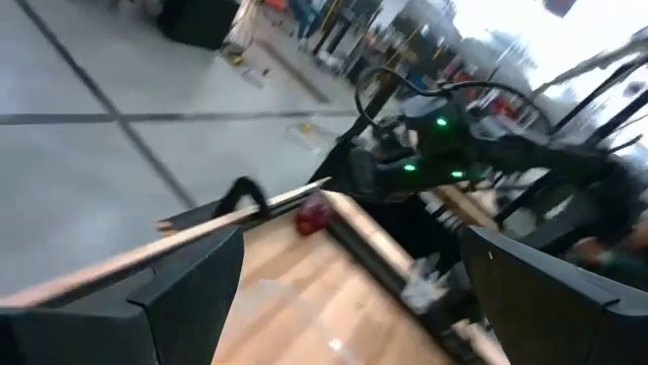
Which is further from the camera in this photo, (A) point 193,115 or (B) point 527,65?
(B) point 527,65

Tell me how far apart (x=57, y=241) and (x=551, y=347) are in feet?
5.25

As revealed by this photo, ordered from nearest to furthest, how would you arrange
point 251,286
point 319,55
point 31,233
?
point 251,286, point 31,233, point 319,55

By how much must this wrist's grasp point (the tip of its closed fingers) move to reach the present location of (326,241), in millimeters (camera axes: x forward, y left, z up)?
(576, 9, -98)

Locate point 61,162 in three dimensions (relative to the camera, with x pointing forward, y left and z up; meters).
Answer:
(1.511, 1.233, 0.105)

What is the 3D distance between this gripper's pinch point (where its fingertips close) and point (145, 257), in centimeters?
38.9

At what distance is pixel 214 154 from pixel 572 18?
4.71 m

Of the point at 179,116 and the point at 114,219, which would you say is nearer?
the point at 114,219

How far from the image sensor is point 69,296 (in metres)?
0.33

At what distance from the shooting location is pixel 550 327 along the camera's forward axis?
0.07 meters

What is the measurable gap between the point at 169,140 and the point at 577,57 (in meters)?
4.94

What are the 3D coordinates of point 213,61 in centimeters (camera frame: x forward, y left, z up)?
(346.8, 119.9, 131.5)

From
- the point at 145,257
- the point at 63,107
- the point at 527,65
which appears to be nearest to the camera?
the point at 145,257

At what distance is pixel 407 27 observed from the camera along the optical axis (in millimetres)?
5221

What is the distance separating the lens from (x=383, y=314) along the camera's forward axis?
0.62m

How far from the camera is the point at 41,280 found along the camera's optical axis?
1.11 m

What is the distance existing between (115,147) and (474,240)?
2.08 metres

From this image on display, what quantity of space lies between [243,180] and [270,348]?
0.985ft

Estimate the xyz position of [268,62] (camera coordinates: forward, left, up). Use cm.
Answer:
(454.6, 79.5, 170.6)

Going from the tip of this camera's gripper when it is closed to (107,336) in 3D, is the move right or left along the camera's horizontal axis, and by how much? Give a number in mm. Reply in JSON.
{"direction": "left", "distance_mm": 43}

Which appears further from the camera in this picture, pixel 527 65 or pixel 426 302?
pixel 527 65

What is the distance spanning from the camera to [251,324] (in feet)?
1.46

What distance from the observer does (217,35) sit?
139.17 inches

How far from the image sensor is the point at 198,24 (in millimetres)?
3304

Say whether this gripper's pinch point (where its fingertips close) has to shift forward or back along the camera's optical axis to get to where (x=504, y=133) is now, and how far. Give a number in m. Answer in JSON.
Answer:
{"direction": "forward", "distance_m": 0.298}

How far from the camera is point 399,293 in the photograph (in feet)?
2.22

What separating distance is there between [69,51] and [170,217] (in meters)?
1.52
